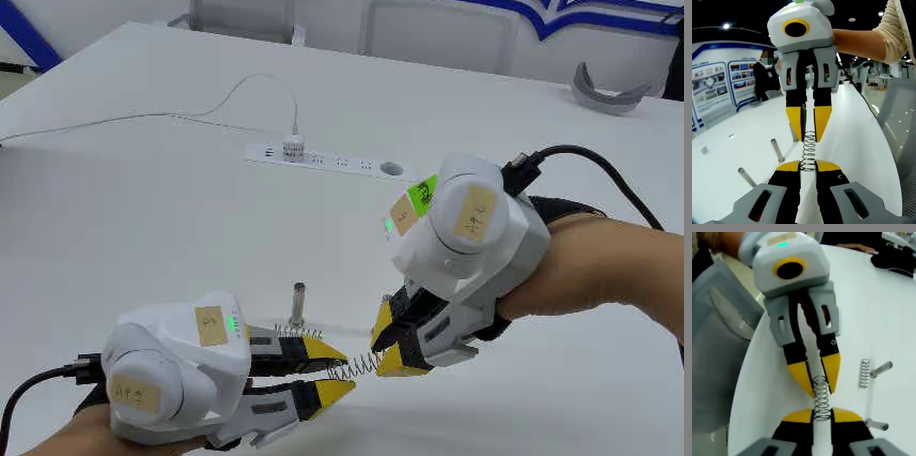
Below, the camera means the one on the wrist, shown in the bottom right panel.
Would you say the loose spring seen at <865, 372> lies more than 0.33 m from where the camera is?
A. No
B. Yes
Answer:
A
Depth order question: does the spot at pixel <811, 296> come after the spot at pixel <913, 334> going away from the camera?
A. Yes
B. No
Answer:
B
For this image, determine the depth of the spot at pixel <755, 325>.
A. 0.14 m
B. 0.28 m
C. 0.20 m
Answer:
B
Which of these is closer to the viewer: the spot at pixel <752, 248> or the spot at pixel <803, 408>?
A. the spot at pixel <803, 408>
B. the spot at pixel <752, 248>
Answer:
B
